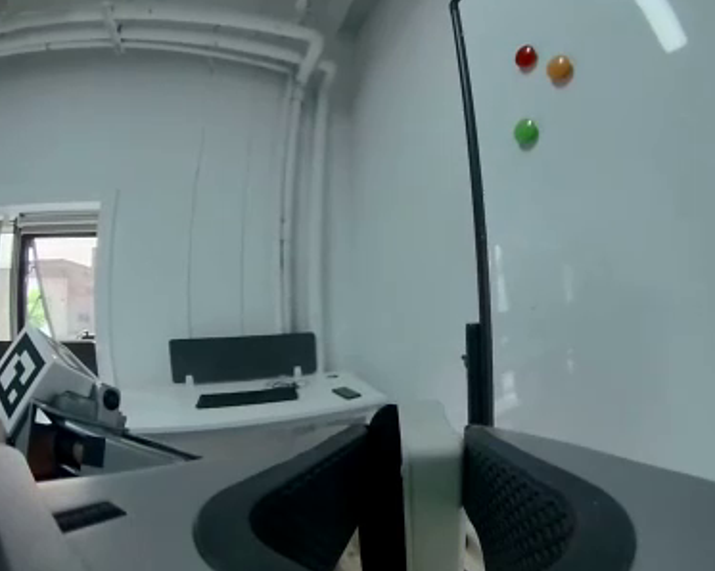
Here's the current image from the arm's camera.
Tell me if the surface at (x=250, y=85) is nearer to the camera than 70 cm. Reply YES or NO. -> NO
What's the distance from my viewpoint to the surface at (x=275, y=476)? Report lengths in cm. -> 6.8 cm
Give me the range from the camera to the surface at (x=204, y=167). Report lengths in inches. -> 63.9 in
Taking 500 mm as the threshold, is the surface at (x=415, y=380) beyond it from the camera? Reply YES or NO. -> YES
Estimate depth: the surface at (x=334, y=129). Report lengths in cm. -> 188.7 cm
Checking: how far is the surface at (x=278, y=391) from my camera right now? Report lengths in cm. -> 135.4 cm
